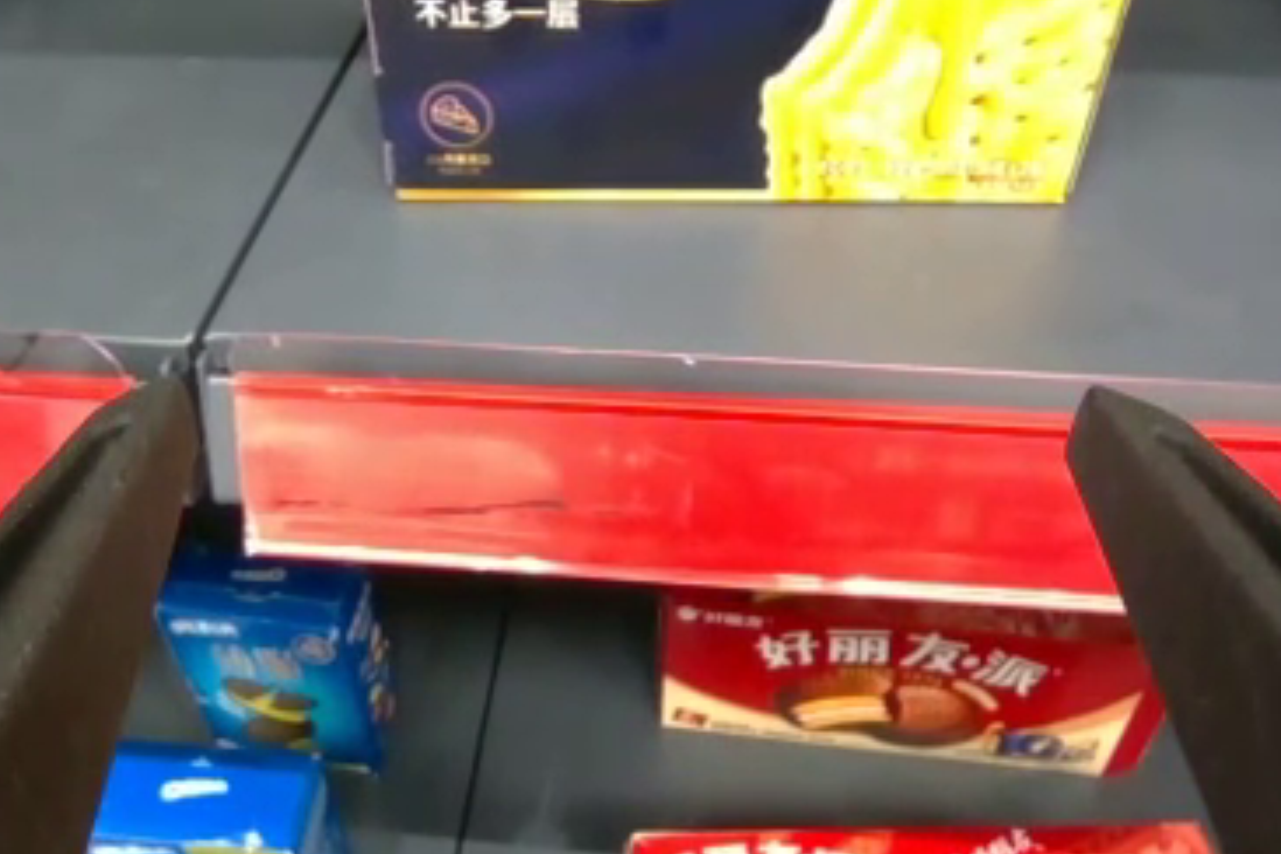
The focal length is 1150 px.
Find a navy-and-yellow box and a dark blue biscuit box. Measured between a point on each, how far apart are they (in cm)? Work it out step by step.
Navy-and-yellow box: pixel (708, 12), depth ≈ 27.7 cm
Dark blue biscuit box: pixel (218, 841), depth ≈ 50.7 cm
Gap across the image ≈ 33.7 cm
Depth gap = 50.7 − 27.7 = 23.0 cm
Total distance = √(gap across the image² + depth gap²) = √(33.7² + 23.0²) = 40.8 cm
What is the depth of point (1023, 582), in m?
0.265
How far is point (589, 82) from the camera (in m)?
0.289
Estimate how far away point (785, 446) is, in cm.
25.2
